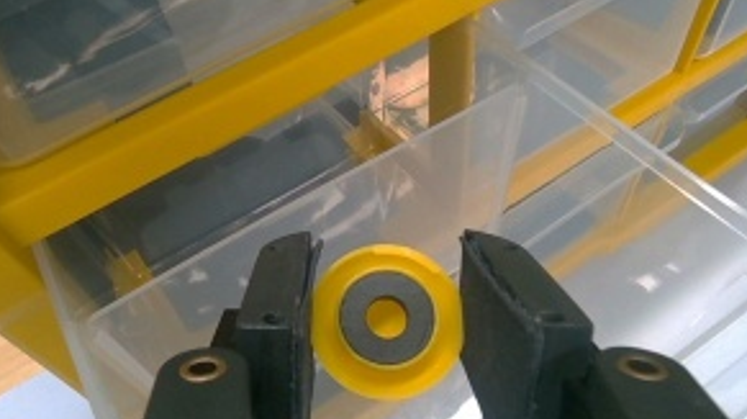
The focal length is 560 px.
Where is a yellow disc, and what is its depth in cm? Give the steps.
Position in the image: (376, 381)
Opposite edges: (386, 245), (386, 397)
Size in the image = 397 - 245 = 152 px
Real size ≈ 2.7 cm
Depth = focal length * real size / size in the image = 560 * 2.7 / 152 = 9.9 cm
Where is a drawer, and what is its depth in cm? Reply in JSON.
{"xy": [39, 34], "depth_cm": 9.8}
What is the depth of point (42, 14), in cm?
9.7
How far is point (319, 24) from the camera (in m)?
0.126
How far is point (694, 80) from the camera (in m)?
0.241
